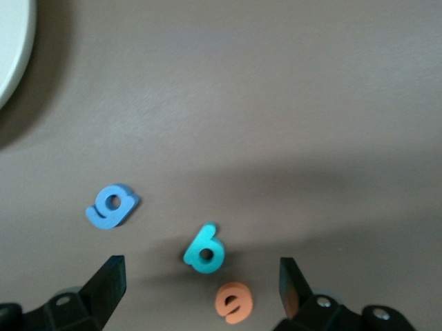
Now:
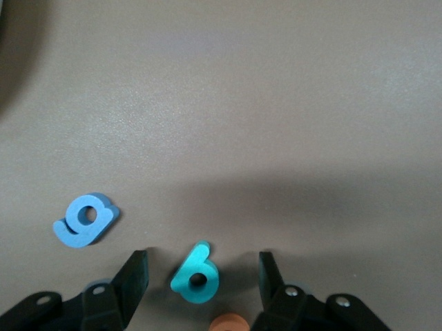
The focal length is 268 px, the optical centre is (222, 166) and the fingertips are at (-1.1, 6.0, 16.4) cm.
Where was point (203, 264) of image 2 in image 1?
[210, 241]
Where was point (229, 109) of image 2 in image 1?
[230, 108]
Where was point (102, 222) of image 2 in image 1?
[125, 208]
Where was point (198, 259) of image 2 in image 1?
[206, 237]
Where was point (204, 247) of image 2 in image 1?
[210, 228]
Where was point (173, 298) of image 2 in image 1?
[185, 269]
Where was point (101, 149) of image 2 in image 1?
[121, 147]
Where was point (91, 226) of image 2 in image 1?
[116, 211]
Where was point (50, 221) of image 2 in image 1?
[83, 207]
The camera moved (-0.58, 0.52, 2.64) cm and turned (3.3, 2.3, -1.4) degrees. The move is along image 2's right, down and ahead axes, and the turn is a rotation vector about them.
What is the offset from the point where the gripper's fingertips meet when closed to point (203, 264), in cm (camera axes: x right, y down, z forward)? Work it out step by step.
Same point in image 1: (210, 241)
Lens distortion: small
Without the rotation = (210, 241) rotated by (-3.3, -2.3, 1.4) degrees = (197, 258)
Shift in x = 197 - 203 = -6 px, too small to triangulate
Depth by eye: about 15.1 cm
Right of the camera = (x - centre x) * depth / focal length = (203 - 222) * 15.1 / 268 = -1.1 cm
Down from the camera = (y - centre y) * depth / focal length = (264 - 166) * 15.1 / 268 = 5.5 cm
Offset = (right, down, depth) - fingertips = (-1.1, 5.5, 15.1) - (-1.1, 6.0, 16.4) = (0.0, -0.5, -1.3) cm
Is that point where the fingertips would close? yes
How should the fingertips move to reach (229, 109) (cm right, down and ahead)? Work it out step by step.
Same point in image 1: (230, 108)
Lens distortion: small
Without the rotation = (230, 108) rotated by (-3.3, -2.3, 1.4) degrees = (220, 124)
Shift in y = 124 - 109 = 15 px
Pixels from centre = 124 - 166 = -42 px
Depth = (focal length * move down - pixels from centre * move ahead) / shift = (268 * 0.52 - (-42) * 2.64) / 15 = (139.36 - (-110.88)) / 15 = 250.24 / 15 = 16.7 cm
Right of the camera = (x - centre x) * depth / focal length = (229 - 222) * 16.7 / 268 = 0.4 cm
Down from the camera = (y - centre y) * depth / focal length = (109 - 166) * 16.7 / 268 = -3.6 cm
Offset = (right, down, depth) - fingertips = (0.4, -3.6, 16.7) - (-1.1, 6.0, 16.4) = (1.5, -9.6, 0.3) cm
Is that point where the fingertips would close? no
